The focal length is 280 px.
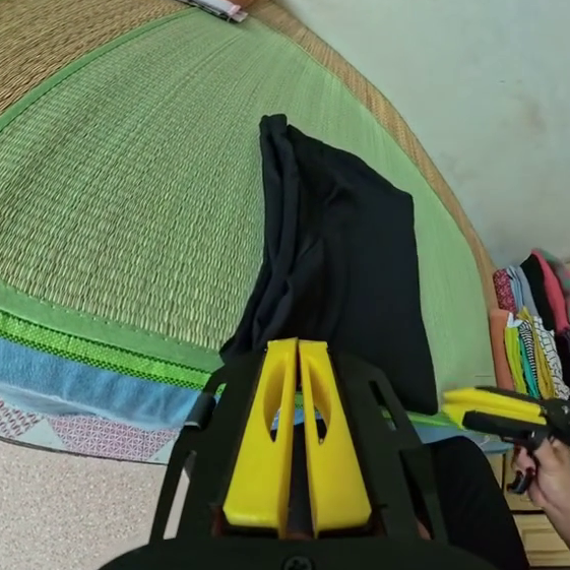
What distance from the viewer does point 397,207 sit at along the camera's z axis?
0.46m

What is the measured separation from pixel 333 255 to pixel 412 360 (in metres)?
0.17

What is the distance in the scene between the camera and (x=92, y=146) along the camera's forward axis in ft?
0.61

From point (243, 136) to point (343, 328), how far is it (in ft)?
0.80

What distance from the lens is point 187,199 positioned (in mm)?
227

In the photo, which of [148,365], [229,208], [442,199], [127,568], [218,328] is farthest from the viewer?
[442,199]

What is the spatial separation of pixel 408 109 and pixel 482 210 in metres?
0.67

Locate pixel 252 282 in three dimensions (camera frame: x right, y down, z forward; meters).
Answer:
(-0.027, -0.002, 0.237)

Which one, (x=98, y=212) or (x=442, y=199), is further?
(x=442, y=199)

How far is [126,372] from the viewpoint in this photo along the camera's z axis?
0.15 metres

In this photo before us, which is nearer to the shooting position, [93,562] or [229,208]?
[229,208]

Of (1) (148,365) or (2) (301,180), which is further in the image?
(2) (301,180)

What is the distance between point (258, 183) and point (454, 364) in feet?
1.64

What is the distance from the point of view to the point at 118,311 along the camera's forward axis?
15.7 centimetres

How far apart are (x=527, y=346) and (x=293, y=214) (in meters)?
0.98

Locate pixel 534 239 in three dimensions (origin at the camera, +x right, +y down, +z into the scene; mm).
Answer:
(1427, -358, 1285)

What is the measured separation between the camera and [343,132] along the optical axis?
530mm

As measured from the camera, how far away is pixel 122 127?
210 millimetres

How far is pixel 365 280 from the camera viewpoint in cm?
33.3

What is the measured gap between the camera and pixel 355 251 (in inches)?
13.43

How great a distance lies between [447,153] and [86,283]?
4.345 ft

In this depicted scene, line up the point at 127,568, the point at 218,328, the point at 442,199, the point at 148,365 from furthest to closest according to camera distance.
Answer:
1. the point at 442,199
2. the point at 218,328
3. the point at 148,365
4. the point at 127,568

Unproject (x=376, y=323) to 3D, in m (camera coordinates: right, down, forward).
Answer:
(0.106, 0.042, 0.319)
